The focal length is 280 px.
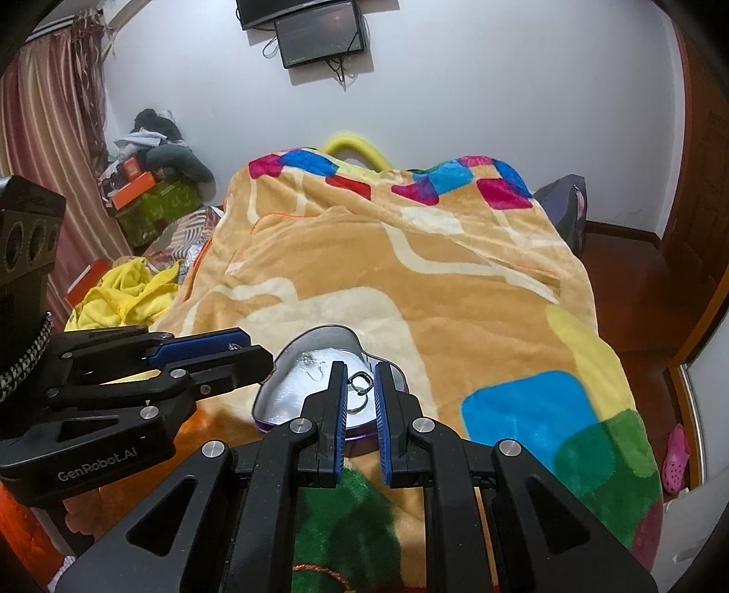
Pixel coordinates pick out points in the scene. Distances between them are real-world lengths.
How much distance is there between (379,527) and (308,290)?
8.93 inches

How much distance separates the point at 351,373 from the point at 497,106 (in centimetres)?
138.1

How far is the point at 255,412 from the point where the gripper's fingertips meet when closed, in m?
0.08

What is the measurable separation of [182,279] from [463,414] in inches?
26.86

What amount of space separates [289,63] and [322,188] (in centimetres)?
97.6

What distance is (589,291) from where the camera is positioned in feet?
1.12

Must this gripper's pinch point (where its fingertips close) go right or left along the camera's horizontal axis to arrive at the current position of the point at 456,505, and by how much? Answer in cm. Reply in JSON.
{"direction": "right", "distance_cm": 2.1}

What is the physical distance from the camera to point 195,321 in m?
0.28

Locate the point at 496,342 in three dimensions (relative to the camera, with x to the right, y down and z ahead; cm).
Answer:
(11.3, 3.2, 20.3)

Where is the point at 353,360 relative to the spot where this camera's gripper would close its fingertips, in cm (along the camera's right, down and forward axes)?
(-0.3, 0.7, 7.8)

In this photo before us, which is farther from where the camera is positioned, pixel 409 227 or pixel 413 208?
pixel 413 208

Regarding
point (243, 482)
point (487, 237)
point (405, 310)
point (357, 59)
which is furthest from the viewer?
point (357, 59)

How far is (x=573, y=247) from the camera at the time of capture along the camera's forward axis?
3.253ft

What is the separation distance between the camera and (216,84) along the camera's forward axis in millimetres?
1068

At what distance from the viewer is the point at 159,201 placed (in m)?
1.25

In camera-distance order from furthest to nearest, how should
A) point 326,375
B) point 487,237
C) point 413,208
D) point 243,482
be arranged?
1. point 413,208
2. point 487,237
3. point 326,375
4. point 243,482

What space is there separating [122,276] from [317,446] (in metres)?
0.76

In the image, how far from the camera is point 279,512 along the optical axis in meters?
0.05

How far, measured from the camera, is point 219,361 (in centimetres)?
11.2

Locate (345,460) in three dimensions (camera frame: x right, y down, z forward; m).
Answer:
(-0.006, 0.100, 0.157)

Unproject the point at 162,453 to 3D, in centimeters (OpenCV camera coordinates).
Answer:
(-6.1, 4.8, 6.4)

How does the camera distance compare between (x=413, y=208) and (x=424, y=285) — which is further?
(x=413, y=208)

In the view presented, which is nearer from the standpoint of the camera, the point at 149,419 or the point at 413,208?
the point at 149,419

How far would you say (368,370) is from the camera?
196mm

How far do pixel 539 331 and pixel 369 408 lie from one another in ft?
0.51

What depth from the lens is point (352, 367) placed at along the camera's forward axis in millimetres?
202

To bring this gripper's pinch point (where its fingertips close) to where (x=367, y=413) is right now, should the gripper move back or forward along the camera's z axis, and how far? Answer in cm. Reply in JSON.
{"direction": "forward", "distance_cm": 3.8}
